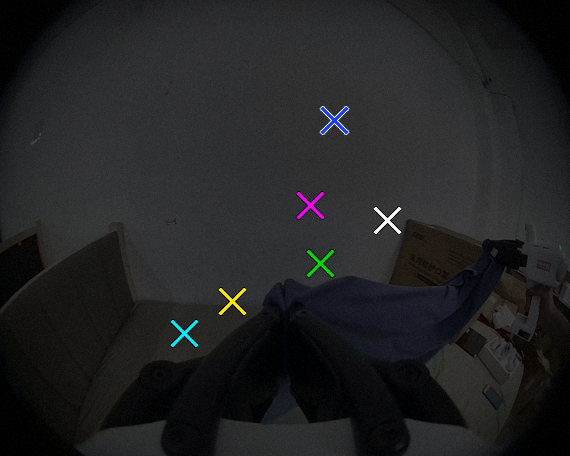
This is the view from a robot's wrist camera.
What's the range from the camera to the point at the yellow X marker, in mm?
760
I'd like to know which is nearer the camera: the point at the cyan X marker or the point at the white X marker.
point at the cyan X marker
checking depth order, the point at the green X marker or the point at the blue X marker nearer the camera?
point at the blue X marker
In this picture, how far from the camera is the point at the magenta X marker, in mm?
731
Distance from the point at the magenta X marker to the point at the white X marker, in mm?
472
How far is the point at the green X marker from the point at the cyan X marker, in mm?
675
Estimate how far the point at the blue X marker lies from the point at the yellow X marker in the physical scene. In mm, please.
949
